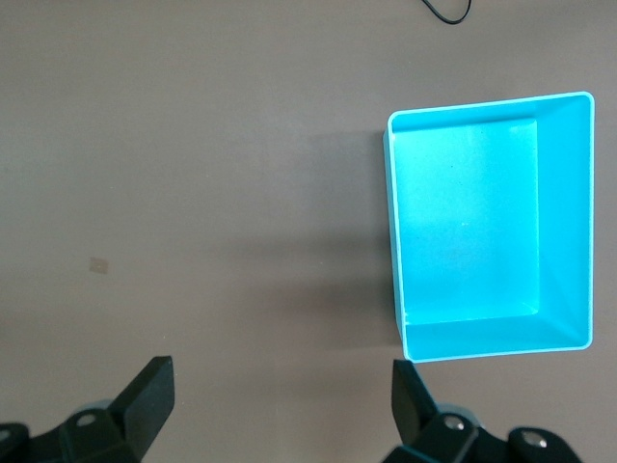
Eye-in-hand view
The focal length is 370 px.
**Pixel (x=542, y=346) further away than the blue box at pixel (x=487, y=227)?**
nope

**How far from the camera would you say pixel (x=206, y=436) is? Use a full sentence.**
Seen from the camera, pixel (x=206, y=436) lies at a depth of 613 millimeters.

**Does pixel (x=5, y=226) lie beyond 300 millimeters of the camera?**
yep

**More than 440 millimeters between the camera and pixel (x=539, y=303)?**
yep

**Pixel (x=383, y=309) is how far from the camera? Use a full sentence.**
The z-distance from the camera to pixel (x=383, y=309) is 576 millimeters.

**How far does pixel (x=403, y=404) lie from the point of view of this shot? Use a full sentence.**
Along the camera's viewing axis, pixel (x=403, y=404) is 128 millimeters out.

**Estimate how far from the lens pixel (x=392, y=36) is. Use a full sentence.**
From where the picture was taken, pixel (x=392, y=36) is about 526 millimeters away.

**How far is the blue box at pixel (x=487, y=227) from pixel (x=542, y=346)? Use a full sentence.**
The Euclidean distance from the blue box at pixel (x=487, y=227) to pixel (x=542, y=346) measures 177 millimeters.

